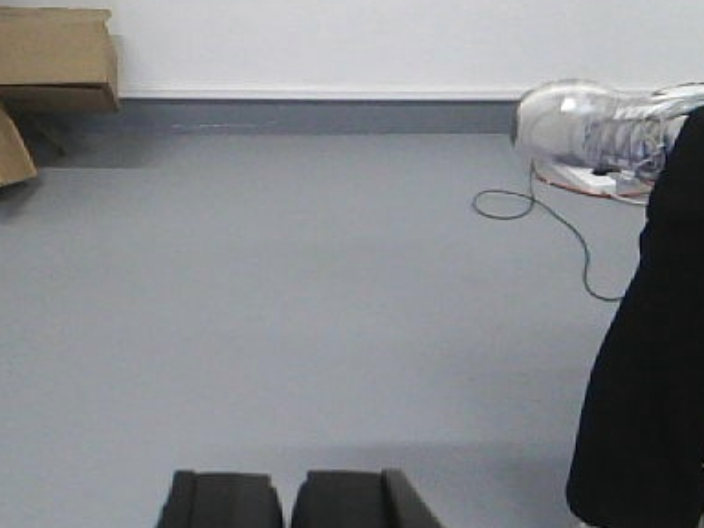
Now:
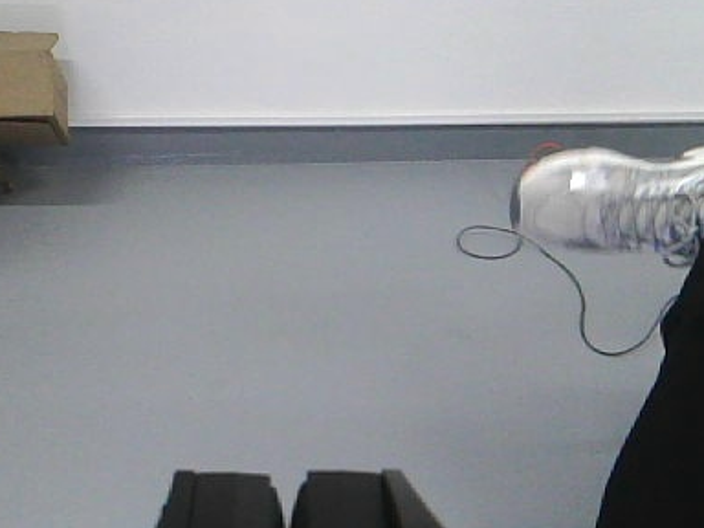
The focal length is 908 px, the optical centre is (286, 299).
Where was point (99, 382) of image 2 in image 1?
[149, 313]
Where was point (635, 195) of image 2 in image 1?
[614, 117]
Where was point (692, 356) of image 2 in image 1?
[659, 257]
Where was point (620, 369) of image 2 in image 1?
hidden
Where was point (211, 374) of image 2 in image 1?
[249, 310]
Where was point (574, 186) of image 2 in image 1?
[565, 108]
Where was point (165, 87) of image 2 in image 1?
[207, 61]
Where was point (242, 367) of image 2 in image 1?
[276, 304]
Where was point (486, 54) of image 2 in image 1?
[505, 33]
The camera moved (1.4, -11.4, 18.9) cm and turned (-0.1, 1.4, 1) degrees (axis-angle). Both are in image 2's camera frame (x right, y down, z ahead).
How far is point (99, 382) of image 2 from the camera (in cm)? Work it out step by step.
Same point in image 1: (149, 313)
Lens distortion: small
With the camera's turn undone = (149, 313) rotated by (0.1, -1.4, -1) degrees = (126, 314)
Parallax in y = 314 - 382 = -68 px
Pixels from centre = 314 - 299 = 15 px
Depth = (focal length * move down - pixels from centre * move ahead) / parallax = (908 * (-11.4) - 15 * 18.9) / (-68) = (-10351.2 - 283.5) / (-68) = -10634.7 / (-68) = 156.4 cm
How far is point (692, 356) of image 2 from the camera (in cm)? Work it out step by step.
Same point in image 1: (659, 257)
Lens distortion: small
With the camera's turn undone = (659, 257) rotated by (0.1, -1.4, -1) degrees = (633, 250)
Parallax in y = 250 - 356 = -106 px
Pixels from centre = 250 - 299 = -49 px
Depth = (focal length * move down - pixels from centre * move ahead) / parallax = (908 * (-11.4) - (-49) * 18.9) / (-106) = (-10351.2 - (-926.1)) / (-106) = -9425.1 / (-106) = 88.9 cm
